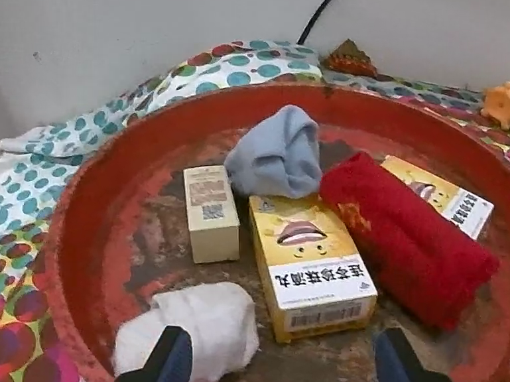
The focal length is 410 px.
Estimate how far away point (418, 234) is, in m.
0.212
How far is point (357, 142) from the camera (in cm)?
35.4
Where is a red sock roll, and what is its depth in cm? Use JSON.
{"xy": [405, 238], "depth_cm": 21.4}
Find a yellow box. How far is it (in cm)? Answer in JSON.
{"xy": [308, 270], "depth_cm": 20.5}
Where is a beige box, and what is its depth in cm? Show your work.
Pixel: (211, 222)
Edges: (186, 216), (237, 211)
Span in pixels = √((237 - 186)² + (216 - 211)²) = 51 px
Actual span ≈ 3.0 cm
Depth = focal length × actual span / span in pixels = 410 × 3.0 / 51 = 24.1 cm
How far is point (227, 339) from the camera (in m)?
0.173
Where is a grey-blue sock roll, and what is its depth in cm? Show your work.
Pixel: (280, 152)
Edges: (267, 117), (276, 195)
Span in pixels = √((276 - 267)² + (195 - 117)²) = 79 px
Actual span ≈ 4.6 cm
Depth = focal length × actual span / span in pixels = 410 × 4.6 / 79 = 23.9 cm
